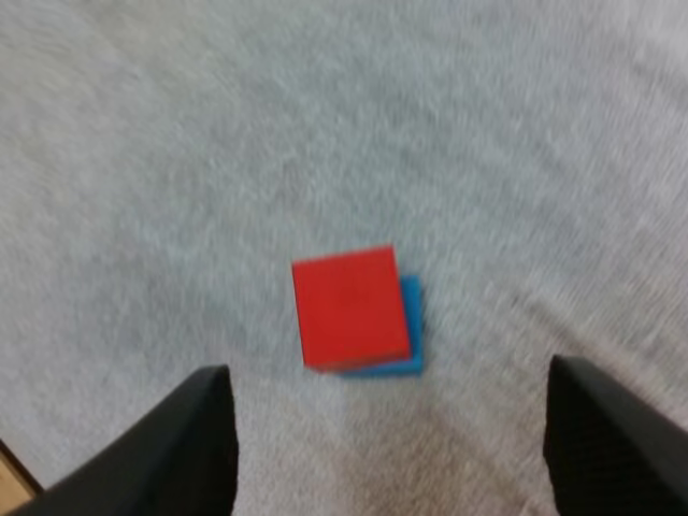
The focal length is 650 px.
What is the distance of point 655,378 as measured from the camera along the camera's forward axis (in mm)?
291

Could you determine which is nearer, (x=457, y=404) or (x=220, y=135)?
(x=457, y=404)

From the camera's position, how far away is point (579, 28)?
33.3cm

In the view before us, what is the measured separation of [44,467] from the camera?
31.2 centimetres

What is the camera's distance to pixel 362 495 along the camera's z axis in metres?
0.294

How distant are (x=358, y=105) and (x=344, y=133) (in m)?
0.017

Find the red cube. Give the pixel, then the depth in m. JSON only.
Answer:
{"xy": [349, 306], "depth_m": 0.256}

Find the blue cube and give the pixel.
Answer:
[409, 328]

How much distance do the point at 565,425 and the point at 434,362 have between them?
7.80 inches

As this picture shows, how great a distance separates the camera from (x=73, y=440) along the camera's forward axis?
314 mm

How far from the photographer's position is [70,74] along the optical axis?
1.186 ft

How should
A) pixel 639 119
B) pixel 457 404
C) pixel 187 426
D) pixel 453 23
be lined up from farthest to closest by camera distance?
pixel 453 23, pixel 639 119, pixel 457 404, pixel 187 426

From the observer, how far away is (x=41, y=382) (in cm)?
32.2

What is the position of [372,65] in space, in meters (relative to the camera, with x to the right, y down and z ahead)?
(0.011, -0.106, 0.342)

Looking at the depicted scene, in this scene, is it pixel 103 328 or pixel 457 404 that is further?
pixel 103 328

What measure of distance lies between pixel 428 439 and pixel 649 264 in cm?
12.9

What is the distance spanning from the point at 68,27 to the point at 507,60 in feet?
0.794

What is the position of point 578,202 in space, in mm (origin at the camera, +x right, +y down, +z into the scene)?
(108, -31, 313)

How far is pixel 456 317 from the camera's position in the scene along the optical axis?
0.307m
